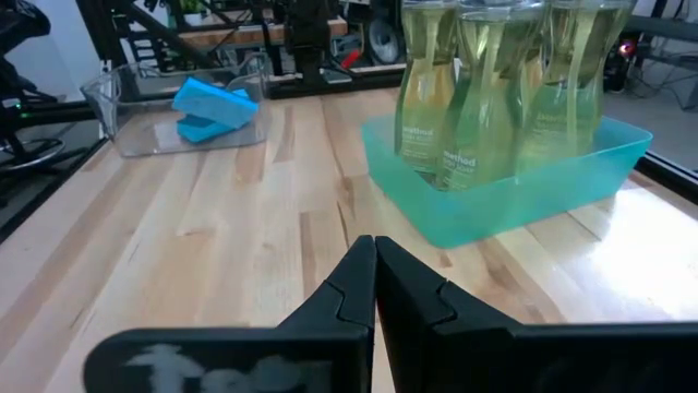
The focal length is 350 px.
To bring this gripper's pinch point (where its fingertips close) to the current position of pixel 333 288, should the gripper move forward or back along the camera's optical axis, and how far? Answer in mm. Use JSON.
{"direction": "back", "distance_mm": 38}

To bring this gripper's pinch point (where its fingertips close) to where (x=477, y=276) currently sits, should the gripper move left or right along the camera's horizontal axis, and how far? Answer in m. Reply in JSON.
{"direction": "right", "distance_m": 0.099}

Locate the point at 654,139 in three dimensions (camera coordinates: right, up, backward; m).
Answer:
(1.966, 0.346, -2.238)

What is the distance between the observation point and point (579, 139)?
33.6 cm

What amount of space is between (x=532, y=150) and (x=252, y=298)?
0.297 metres

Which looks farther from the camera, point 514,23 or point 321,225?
point 321,225

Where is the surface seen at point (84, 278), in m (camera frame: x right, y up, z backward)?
(-0.240, -0.078, -0.320)

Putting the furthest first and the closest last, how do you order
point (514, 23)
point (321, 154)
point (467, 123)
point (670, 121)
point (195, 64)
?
point (670, 121)
point (195, 64)
point (321, 154)
point (467, 123)
point (514, 23)

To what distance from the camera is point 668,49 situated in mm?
2818

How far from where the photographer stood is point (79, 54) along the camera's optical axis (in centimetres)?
345.7

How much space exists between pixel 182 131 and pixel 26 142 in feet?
9.109

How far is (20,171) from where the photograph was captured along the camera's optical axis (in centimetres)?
213.5

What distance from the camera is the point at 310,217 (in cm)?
38.0

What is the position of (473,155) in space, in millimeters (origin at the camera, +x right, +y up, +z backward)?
(111, 33, -311)

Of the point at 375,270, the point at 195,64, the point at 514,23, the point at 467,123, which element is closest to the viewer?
the point at 375,270

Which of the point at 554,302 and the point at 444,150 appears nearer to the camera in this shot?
the point at 554,302

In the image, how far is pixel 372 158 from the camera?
16.73 inches

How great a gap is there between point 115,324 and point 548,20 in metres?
0.452

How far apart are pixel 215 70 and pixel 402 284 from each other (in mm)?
650

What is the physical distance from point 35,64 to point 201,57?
3809mm

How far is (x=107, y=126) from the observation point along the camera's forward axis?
0.504 m

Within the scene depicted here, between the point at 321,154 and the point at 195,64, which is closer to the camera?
the point at 321,154

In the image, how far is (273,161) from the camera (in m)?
0.496

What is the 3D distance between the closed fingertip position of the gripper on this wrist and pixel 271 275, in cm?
22.4

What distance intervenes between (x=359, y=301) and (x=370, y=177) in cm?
38.0

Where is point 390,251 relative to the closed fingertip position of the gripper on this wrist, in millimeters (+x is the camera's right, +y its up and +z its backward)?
(1, 3, 16)

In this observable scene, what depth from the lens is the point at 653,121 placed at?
2448 mm
